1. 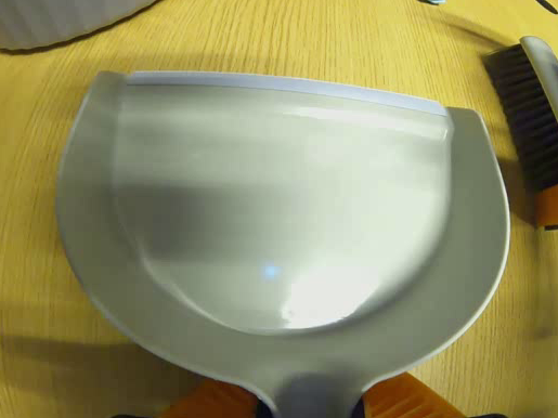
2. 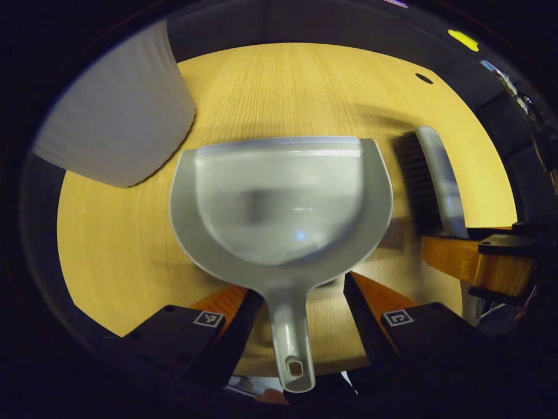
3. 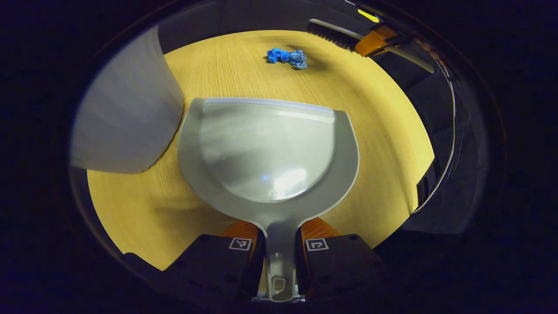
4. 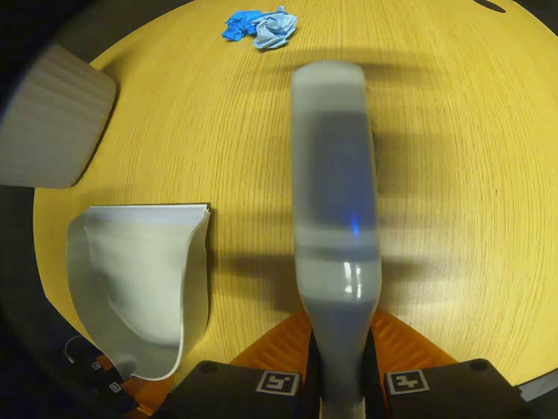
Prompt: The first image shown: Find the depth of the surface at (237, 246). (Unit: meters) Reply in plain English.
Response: 0.147 m, roughly.

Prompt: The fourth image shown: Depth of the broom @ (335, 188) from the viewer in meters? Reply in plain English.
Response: Looks like 0.085 m.

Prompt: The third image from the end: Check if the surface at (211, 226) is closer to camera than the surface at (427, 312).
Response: no

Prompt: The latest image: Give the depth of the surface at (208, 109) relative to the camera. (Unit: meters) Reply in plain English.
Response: Somewhere near 0.191 m.

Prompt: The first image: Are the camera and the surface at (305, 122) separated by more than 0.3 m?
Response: no

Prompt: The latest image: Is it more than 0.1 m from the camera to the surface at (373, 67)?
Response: yes

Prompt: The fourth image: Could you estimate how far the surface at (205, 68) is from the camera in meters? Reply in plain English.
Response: 0.201 m or so.

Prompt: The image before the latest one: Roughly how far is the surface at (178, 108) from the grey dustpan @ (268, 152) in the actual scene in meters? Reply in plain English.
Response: Roughly 0.141 m.

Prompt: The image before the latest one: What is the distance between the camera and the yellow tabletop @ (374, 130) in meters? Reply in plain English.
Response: I'd estimate 0.214 m.

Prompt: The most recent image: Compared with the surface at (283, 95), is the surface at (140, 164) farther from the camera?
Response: yes

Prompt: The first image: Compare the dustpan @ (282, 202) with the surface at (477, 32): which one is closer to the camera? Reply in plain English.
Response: Pretty sure it's the dustpan @ (282, 202).

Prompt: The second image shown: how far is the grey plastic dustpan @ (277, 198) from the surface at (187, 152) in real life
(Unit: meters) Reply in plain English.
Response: I'd say 0.094 m.

